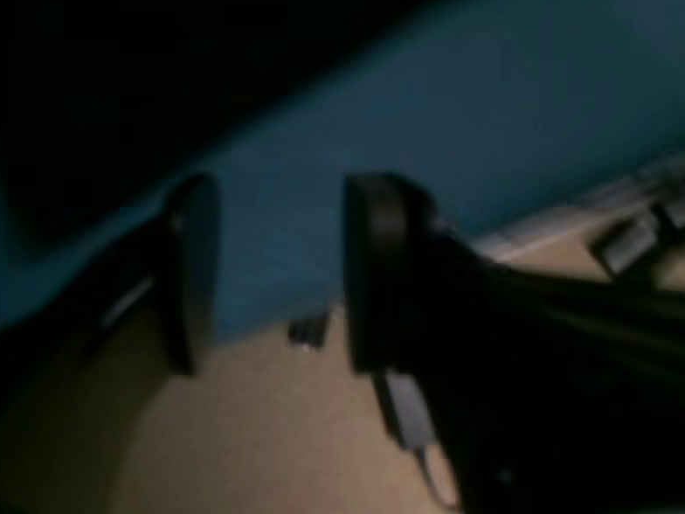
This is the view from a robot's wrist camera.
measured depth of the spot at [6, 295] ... 6.7 inches
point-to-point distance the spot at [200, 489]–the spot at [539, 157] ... 37.8 inches
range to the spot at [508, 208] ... 7.2 inches
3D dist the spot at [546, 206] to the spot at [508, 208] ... 0.6 inches
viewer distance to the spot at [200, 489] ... 36.4 inches
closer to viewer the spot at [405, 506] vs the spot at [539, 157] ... The spot at [539, 157]
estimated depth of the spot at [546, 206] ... 7.3 inches
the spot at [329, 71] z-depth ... 7.0 inches
